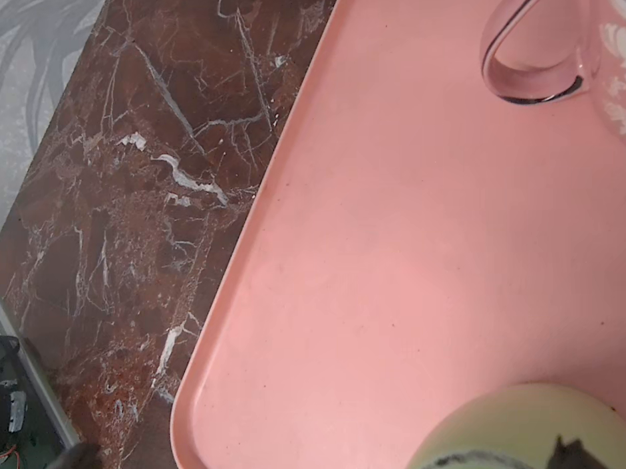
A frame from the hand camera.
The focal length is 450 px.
From the lens, pixel (374, 262) is about 27 cm away.
The z-distance from the camera to pixel (551, 354) is 20 cm.
As far as I can tell, pixel (344, 1) is 32 cm from the camera.
Seen from the camera, pixel (559, 57) lies at a depth of 23 cm.
